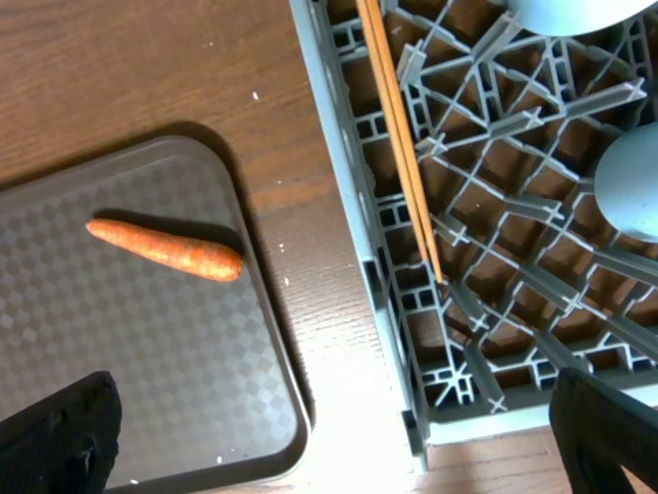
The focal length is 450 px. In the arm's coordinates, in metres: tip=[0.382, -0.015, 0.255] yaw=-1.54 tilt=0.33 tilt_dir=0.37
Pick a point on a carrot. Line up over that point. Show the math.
Carrot: at (202, 258)
Going straight down, the gripper lands at: (357, 271)
Error right in the picture ≈ -0.124 m
Error up in the picture ≈ -0.007 m, ignoring height (the point only appears above the landing spot because of the viewpoint)
Picture right, in the arm's axes = (cos(yaw), sin(yaw)) = (cos(-1.54), sin(-1.54)) = (0.031, -1.000)
Picture up, in the arm's axes = (-sin(yaw), cos(yaw)) = (1.000, 0.031)
Move = error right × picture right + error up × picture up = -0.124 × (0.031, -1.000) + (-0.007) × (1.000, 0.031) = (-0.011, 0.124) m
Target = tip + move = (0.382, -0.015) + (-0.011, 0.124) = (0.371, 0.109) m
Distance to move = √((-0.011)² + 0.124²) = 0.124 m
Lined up to begin with (within 0.02 m)? 0.124 ≥ 0.02, so no
